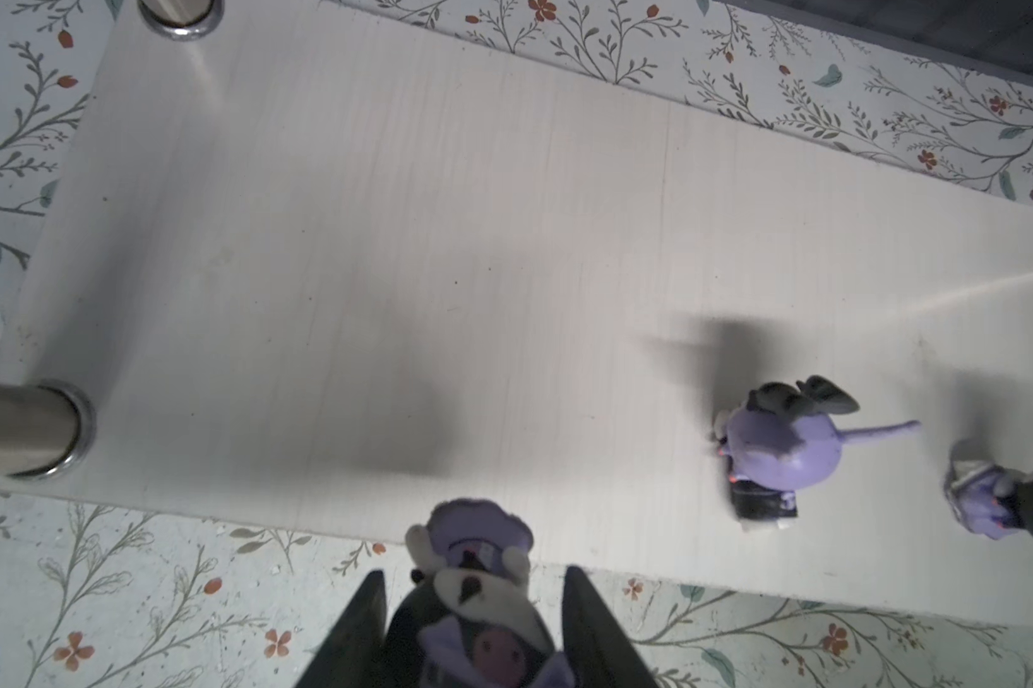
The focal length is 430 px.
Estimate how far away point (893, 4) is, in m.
0.330
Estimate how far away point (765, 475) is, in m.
0.151
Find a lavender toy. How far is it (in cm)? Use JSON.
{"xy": [782, 439], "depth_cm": 14.4}
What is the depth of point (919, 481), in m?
0.189
